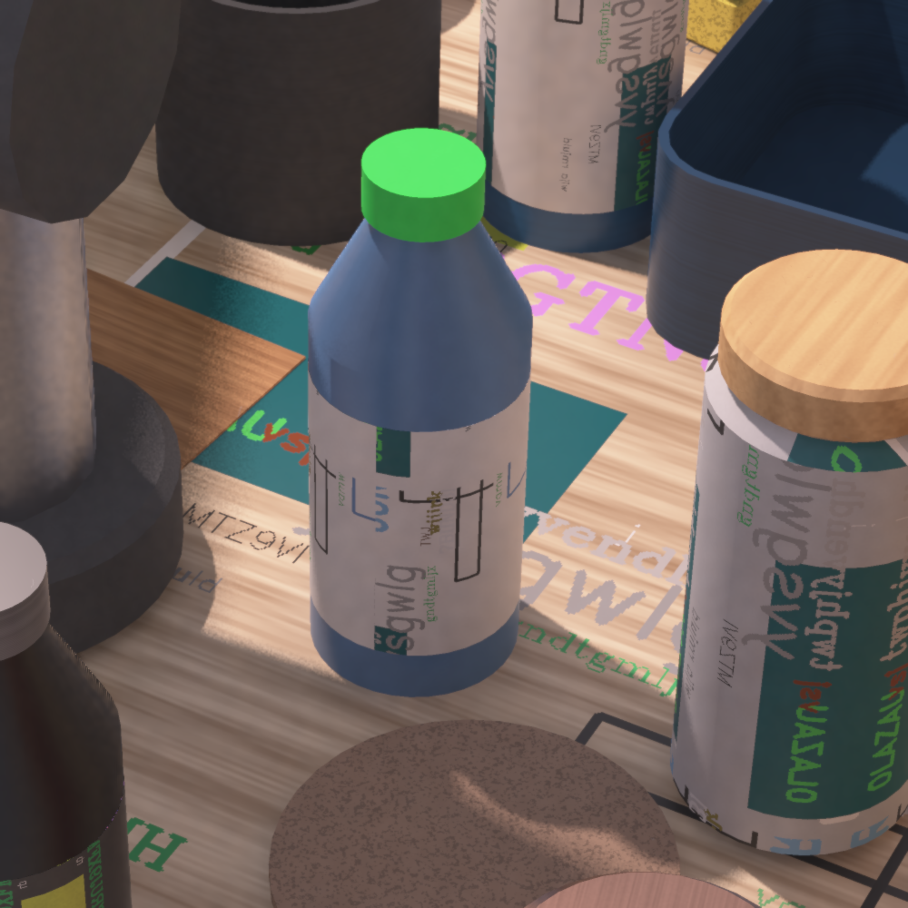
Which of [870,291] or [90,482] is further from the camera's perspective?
[90,482]

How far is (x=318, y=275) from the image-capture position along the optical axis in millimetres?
990

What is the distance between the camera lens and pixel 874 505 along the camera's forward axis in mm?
722

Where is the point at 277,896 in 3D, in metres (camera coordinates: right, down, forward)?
(-0.043, 0.109, 0.781)

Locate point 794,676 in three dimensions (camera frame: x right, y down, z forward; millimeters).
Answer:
(81, 53, 756)

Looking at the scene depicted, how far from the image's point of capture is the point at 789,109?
1056mm

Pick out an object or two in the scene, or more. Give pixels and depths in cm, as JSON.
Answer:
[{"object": "jar", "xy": [800, 561], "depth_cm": 73.4}]

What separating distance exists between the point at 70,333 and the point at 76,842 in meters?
0.191

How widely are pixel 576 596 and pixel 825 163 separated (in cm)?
22.9

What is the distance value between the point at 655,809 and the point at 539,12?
26.6 cm

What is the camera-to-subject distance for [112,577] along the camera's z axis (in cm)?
84.0

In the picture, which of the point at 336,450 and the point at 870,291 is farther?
the point at 336,450

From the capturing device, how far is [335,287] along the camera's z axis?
0.787 metres

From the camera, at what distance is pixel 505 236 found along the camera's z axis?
1009mm

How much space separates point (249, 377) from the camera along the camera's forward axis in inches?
37.32

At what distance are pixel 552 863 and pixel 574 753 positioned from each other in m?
0.040

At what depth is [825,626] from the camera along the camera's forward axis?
0.745 metres

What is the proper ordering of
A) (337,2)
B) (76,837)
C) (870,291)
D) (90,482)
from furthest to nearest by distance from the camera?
(337,2), (90,482), (870,291), (76,837)
